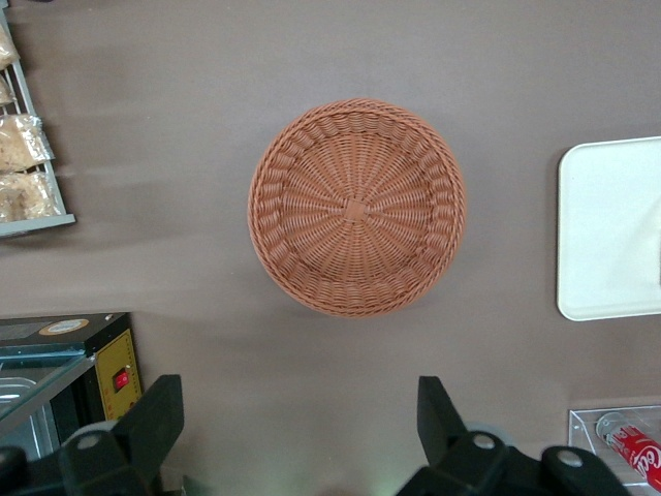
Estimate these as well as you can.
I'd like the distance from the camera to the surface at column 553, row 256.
604 mm
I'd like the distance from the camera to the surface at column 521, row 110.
564 mm
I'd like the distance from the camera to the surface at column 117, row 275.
619 mm
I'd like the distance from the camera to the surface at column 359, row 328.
630 mm
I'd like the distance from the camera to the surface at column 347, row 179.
572 mm
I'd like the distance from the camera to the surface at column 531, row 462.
103 mm
